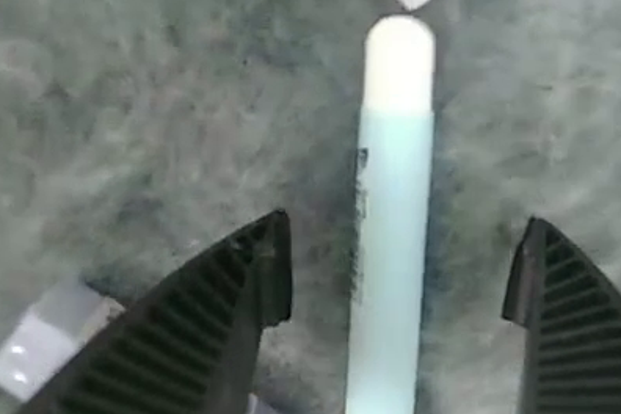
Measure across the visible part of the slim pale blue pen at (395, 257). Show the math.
Physical size ≈ 1.2 cm
Opposite edges: (354, 255), (423, 259)
Apparent size = √((423 − 354)² + (259 − 255)²) = 69 px
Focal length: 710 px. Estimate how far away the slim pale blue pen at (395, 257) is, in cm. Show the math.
Depth = focal length × physical size / apparent size = 710 × 1.2 / 69 = 12.3 cm
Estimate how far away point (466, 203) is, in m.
0.127
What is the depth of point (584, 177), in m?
0.127
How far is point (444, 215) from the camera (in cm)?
12.7
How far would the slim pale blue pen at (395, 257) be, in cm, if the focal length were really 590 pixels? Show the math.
Depth = focal length × physical size / apparent size = 590 × 1.2 / 69 = 10.3 cm
